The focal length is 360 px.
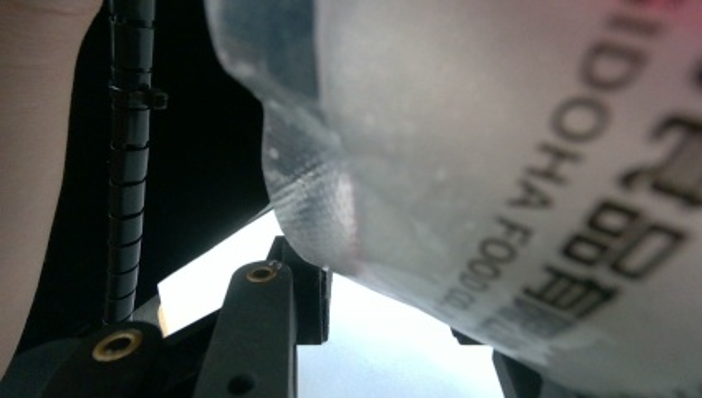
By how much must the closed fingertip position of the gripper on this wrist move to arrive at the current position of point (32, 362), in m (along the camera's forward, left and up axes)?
(0.119, 0.215, -0.099)

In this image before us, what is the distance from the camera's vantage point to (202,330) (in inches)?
2.88

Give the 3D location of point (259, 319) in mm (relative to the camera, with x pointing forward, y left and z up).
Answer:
(67, 17, -23)

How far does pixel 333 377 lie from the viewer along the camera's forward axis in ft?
0.813

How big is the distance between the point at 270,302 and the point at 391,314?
21.3 centimetres

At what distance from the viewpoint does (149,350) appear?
64 millimetres

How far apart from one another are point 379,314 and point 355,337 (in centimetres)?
2.5

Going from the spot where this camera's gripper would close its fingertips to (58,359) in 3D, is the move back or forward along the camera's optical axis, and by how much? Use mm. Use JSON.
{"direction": "forward", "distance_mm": 119}

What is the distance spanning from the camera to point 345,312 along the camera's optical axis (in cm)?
28.3

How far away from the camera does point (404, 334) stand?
0.833 feet

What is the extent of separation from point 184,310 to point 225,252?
0.068 m

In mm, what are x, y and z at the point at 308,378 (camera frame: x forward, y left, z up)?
(253, 29, -127)

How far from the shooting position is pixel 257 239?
1.249ft

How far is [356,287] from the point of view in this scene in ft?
0.974

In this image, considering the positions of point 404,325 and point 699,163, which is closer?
point 699,163

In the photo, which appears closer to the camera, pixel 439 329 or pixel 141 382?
pixel 141 382

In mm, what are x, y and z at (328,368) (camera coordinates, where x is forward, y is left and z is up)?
(253, 15, -120)

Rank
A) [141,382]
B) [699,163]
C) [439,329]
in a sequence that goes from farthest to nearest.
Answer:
[439,329] > [141,382] > [699,163]

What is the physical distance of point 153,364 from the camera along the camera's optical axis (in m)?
0.062

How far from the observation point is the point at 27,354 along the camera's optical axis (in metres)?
0.239

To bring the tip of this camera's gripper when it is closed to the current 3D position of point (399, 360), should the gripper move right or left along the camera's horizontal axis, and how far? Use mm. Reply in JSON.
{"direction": "right", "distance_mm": 24}

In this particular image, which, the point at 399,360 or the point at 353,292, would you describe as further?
the point at 353,292

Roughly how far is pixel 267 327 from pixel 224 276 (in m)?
0.316

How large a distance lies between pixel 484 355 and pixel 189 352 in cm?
20.7

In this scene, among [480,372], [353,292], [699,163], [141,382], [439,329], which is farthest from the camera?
[353,292]

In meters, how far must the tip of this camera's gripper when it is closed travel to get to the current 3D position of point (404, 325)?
0.172

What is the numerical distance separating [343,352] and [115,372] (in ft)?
0.718
